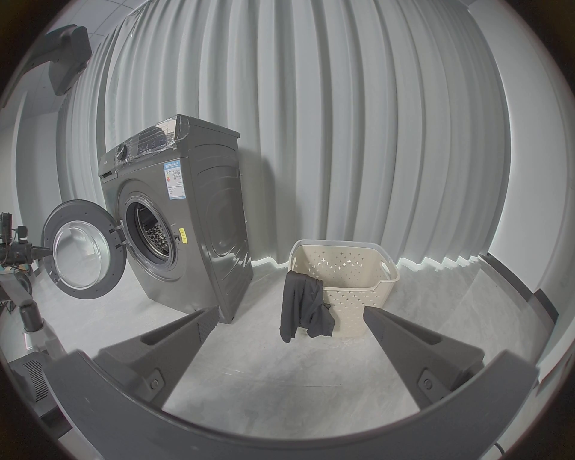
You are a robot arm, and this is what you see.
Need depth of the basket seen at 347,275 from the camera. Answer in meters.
0.71 meters
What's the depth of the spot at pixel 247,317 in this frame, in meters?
0.69 meters
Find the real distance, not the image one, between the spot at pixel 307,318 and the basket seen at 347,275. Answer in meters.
0.33 meters
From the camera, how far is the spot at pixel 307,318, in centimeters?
48 centimeters
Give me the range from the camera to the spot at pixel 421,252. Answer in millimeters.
927 millimeters
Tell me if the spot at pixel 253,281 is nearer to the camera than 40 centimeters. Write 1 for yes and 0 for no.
0
